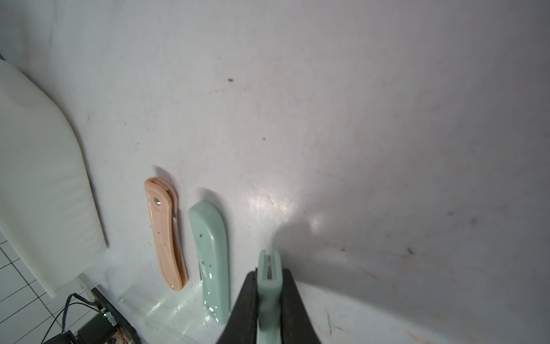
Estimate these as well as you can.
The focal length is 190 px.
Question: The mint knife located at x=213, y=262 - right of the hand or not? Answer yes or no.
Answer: No.

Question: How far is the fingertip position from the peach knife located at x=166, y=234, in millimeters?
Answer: 83 millimeters.

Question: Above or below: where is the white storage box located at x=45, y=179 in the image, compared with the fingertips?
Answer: Above.

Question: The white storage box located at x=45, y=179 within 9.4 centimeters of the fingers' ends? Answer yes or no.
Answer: No.

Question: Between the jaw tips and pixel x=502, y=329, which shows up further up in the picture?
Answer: The jaw tips.

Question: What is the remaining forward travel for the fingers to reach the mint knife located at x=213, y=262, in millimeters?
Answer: 18 millimeters.

